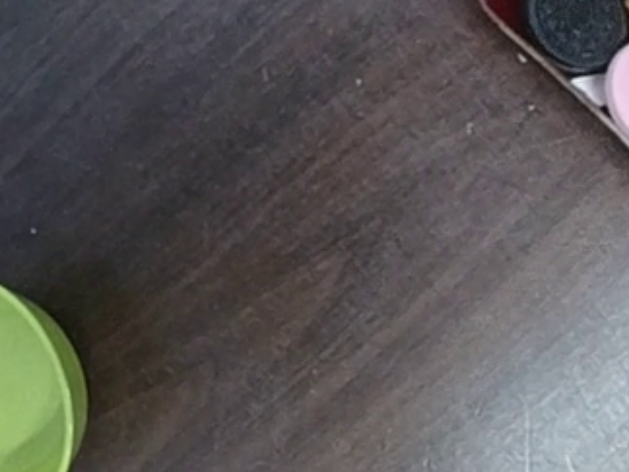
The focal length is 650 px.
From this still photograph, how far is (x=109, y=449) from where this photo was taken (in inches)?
10.80

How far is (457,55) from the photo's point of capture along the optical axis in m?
0.267

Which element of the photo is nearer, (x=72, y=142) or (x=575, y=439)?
(x=575, y=439)

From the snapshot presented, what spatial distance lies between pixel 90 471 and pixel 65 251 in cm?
10.3

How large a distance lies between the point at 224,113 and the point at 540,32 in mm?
138

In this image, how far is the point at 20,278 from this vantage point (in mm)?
282

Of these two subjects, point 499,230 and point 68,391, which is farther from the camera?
point 499,230

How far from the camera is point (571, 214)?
0.855 ft

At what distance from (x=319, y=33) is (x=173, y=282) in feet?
0.408

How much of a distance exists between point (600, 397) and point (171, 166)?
8.26 inches

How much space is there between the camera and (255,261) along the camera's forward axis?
0.272m

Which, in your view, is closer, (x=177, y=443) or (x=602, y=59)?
(x=602, y=59)

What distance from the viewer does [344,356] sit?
26.7 centimetres

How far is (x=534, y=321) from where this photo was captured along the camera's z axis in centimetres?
26.0

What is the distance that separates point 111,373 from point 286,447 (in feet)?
0.276

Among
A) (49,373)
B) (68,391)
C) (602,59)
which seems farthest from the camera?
(49,373)

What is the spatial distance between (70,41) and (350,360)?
194 mm

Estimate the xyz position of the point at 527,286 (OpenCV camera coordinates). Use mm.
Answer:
(88, 20, 261)

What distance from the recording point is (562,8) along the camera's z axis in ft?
0.818

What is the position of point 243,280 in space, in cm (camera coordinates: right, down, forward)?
(-3.0, 1.9, 27.2)

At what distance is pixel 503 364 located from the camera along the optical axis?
10.26 inches

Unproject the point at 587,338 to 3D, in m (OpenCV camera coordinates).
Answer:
(0.115, 0.042, 0.258)

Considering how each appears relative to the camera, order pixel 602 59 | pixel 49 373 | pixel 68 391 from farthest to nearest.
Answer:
pixel 49 373 > pixel 602 59 > pixel 68 391
